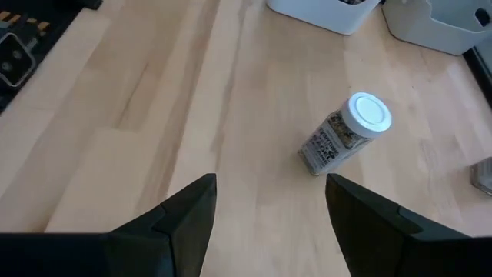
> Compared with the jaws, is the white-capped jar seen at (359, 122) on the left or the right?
right
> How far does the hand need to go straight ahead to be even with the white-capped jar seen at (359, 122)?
About 0.117 m.
